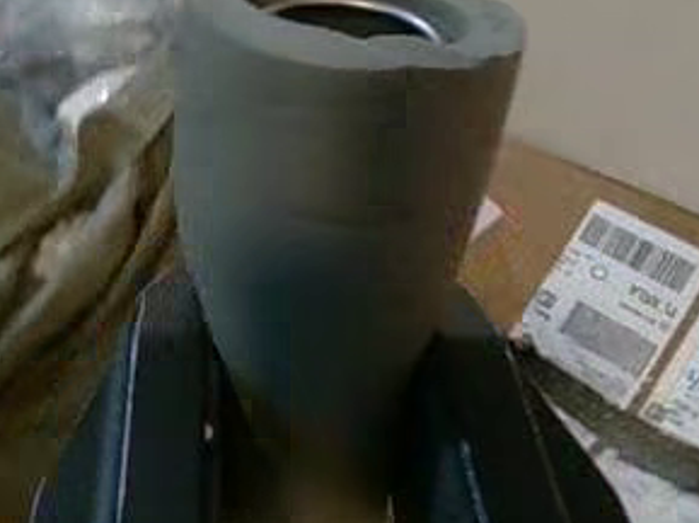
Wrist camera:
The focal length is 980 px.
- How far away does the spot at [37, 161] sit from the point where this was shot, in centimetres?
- 83.2 centimetres
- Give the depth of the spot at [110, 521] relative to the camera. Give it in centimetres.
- 6.7 centimetres
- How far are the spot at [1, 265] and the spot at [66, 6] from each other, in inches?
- 10.9 inches
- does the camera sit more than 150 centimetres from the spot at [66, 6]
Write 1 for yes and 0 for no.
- 0
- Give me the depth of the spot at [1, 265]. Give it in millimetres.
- 749 millimetres
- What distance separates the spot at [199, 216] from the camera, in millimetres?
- 73 millimetres
